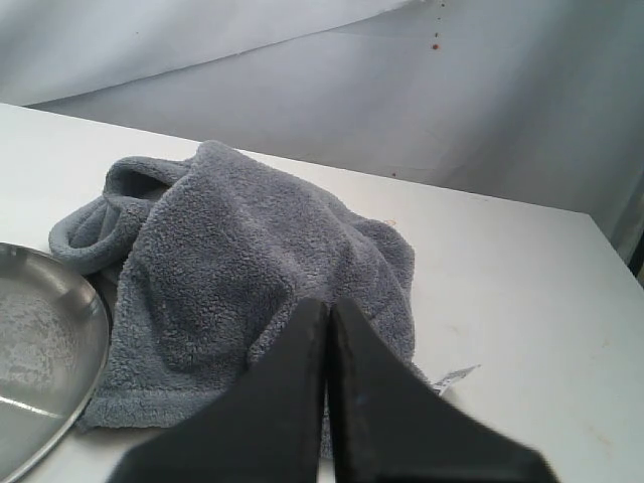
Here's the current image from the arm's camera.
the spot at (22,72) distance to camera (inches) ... 38.4
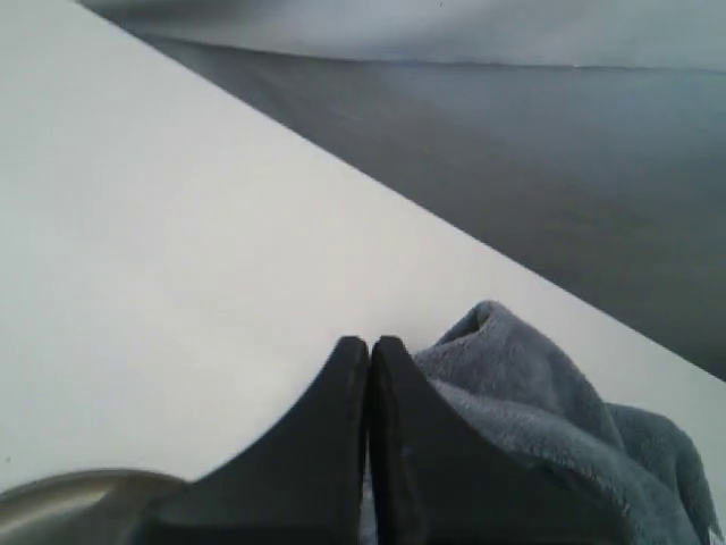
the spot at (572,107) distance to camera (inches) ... 28.4
